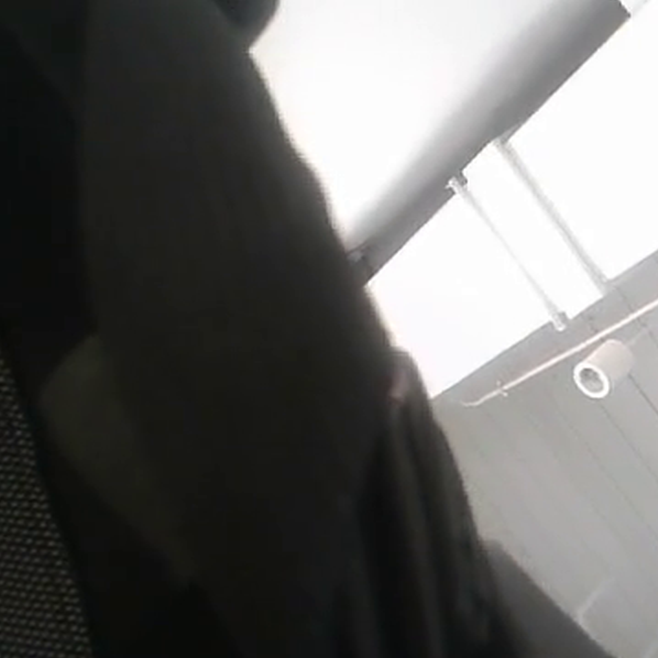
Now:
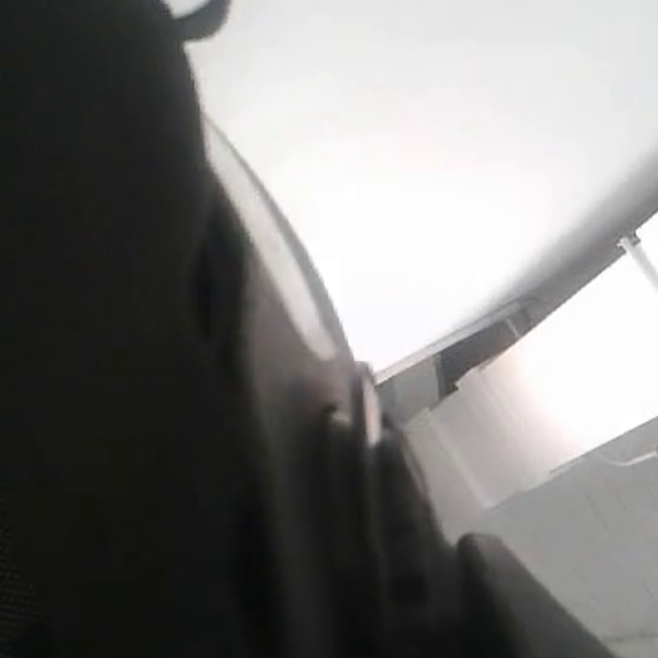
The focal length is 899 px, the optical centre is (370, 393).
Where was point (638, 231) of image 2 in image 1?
[465, 171]
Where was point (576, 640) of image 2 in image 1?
on the gripper
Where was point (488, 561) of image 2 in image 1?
on the gripper
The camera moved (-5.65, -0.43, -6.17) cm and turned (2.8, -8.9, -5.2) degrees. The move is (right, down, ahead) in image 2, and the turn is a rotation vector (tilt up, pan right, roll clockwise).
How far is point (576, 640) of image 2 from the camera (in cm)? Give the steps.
Same point in image 1: it moves with the camera, so can't triangulate
Estimated depth ≈ 8.9 cm
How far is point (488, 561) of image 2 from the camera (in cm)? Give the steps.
Same point in image 1: it moves with the camera, so can't triangulate
Estimated depth ≈ 10.7 cm
